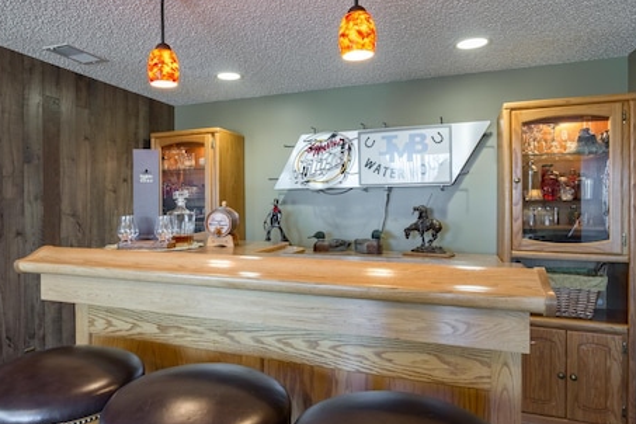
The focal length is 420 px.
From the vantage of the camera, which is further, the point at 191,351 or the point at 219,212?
the point at 219,212

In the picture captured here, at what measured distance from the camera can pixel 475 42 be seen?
2669mm

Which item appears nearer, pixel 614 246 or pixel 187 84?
pixel 614 246

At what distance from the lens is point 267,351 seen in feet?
4.87

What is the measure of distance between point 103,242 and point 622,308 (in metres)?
3.71

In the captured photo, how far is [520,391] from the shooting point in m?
1.26

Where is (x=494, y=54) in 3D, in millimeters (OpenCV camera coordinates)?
(1139, -1033, 2885)

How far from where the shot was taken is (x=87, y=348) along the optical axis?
1.39 m

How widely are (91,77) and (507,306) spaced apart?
3.26 metres

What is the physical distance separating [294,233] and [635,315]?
7.69 feet

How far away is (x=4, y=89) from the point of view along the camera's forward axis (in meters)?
2.43

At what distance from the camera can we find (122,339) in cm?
170

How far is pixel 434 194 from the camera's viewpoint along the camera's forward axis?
134 inches

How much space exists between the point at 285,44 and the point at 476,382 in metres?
2.12

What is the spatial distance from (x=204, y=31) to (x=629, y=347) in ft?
10.0

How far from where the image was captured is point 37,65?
2.65 m

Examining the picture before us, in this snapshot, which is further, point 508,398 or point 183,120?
point 183,120

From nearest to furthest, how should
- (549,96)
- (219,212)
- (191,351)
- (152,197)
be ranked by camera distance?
1. (191,351)
2. (152,197)
3. (219,212)
4. (549,96)

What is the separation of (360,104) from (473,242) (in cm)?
142

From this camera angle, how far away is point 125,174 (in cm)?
347

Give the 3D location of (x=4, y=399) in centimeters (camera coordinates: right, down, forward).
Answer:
(-88, 52, 108)

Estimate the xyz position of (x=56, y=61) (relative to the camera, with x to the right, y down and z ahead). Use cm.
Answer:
(-181, -104, 272)

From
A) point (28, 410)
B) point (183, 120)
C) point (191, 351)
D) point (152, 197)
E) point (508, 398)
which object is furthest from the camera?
point (183, 120)
